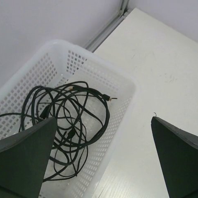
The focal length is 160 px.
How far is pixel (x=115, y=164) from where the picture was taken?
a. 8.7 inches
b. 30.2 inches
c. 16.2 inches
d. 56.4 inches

c

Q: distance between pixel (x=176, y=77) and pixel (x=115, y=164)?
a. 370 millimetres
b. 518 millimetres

a

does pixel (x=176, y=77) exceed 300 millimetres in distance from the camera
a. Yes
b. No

a

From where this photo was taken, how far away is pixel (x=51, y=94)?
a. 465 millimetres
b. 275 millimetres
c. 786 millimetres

a

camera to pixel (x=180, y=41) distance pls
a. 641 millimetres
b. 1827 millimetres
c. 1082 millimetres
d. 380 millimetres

a

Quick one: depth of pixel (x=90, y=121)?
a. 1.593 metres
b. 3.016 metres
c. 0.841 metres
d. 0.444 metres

d

